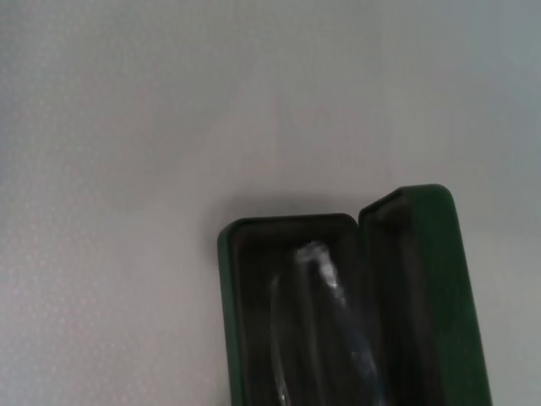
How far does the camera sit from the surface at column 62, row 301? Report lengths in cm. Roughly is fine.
The surface at column 62, row 301 sits about 20 cm away.
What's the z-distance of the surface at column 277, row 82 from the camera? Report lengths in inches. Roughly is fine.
About 10 in from the camera.
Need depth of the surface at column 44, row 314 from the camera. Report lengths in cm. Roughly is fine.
20 cm or so.
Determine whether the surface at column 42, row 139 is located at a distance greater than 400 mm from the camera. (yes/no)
no
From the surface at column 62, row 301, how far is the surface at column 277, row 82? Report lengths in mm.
139 mm or so.
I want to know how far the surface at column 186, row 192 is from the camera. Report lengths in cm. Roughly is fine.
About 23 cm from the camera.
